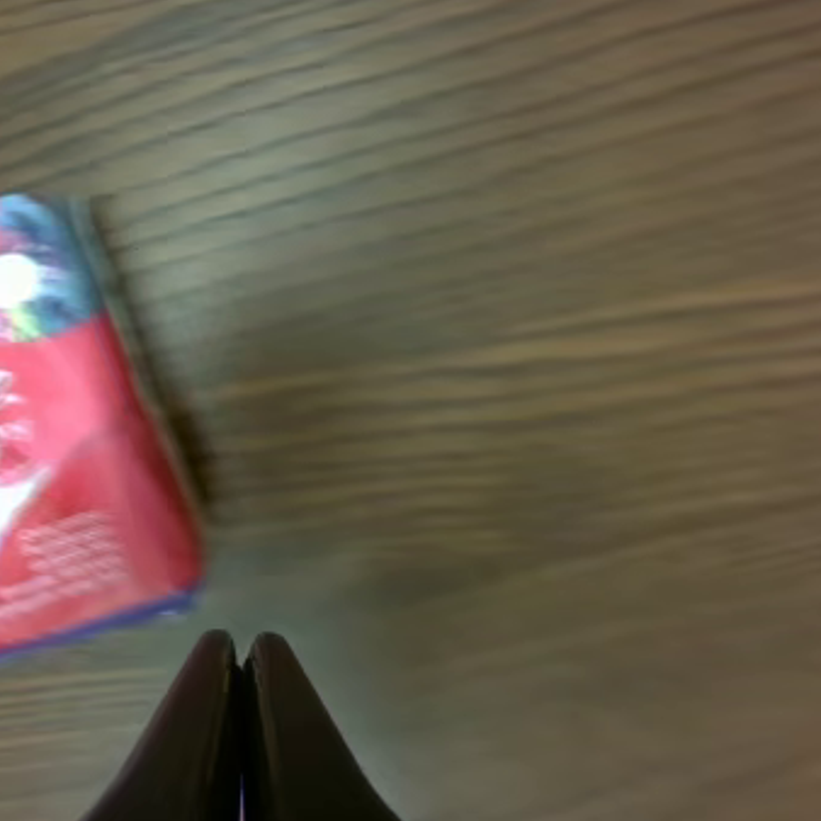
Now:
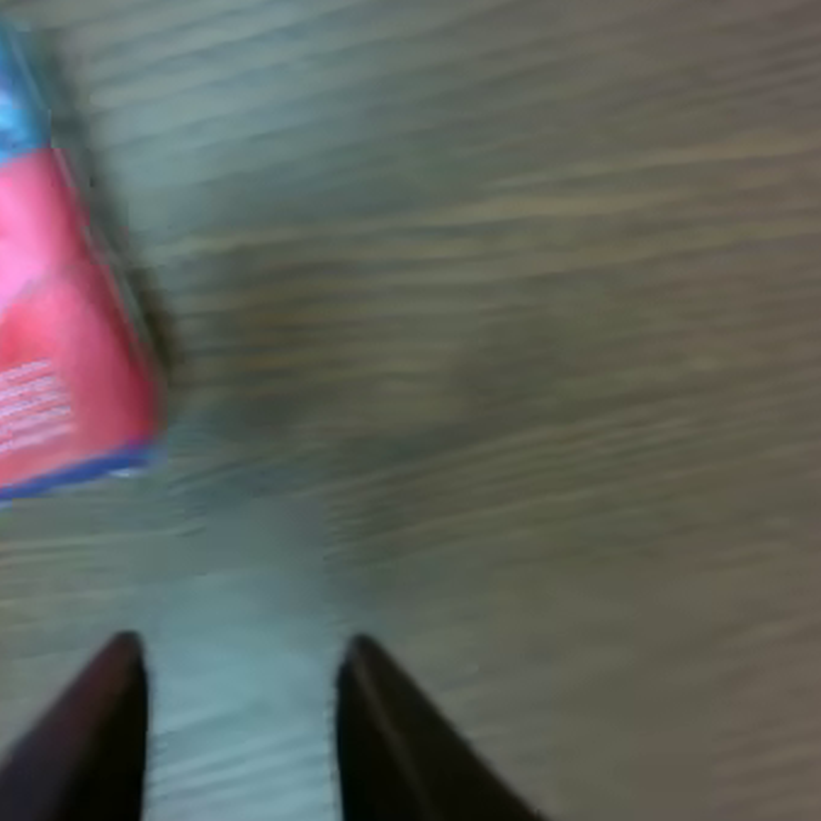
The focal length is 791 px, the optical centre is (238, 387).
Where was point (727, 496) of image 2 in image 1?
[767, 628]
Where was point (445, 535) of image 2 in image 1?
[484, 668]
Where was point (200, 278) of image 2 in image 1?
[238, 420]
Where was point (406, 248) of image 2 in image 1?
[435, 390]
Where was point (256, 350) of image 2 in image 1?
[293, 488]
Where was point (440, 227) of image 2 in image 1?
[467, 369]
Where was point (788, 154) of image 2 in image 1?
[798, 295]
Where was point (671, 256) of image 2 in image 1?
[692, 392]
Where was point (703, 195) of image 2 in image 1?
[719, 335]
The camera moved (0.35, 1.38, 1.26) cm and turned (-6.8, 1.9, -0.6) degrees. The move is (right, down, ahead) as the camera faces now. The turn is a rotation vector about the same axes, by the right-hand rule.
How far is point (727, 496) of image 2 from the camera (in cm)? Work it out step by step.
Same point in image 1: (767, 628)
Lens distortion: small
With the camera's turn undone = (767, 628) rotated by (6.8, -1.9, 0.6) degrees = (714, 530)
Disparity in y = 530 - 496 = 34 px
Pixels from centre = 530 - 387 = 143 px
Depth = (focal length · move down - pixels from centre · move ahead) / disparity = (791 · 1.38 - 143 · 1.26) / 34 = (1091.58 - 180.18) / 34 = 911.4 / 34 = 26.8 cm
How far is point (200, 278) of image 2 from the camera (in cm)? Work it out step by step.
Same point in image 1: (238, 420)
Lens distortion: small
With the camera's turn undone = (238, 420) rotated by (6.8, -1.9, 0.6) degrees = (212, 326)
Disparity in y = 326 - 278 = 48 px
Pixels from centre = 326 - 387 = -61 px
Depth = (focal length · move down - pixels from centre · move ahead) / disparity = (791 · 1.38 - (-61) · 1.26) / 48 = (1091.58 - (-76.86)) / 48 = 1168.44 / 48 = 24.3 cm
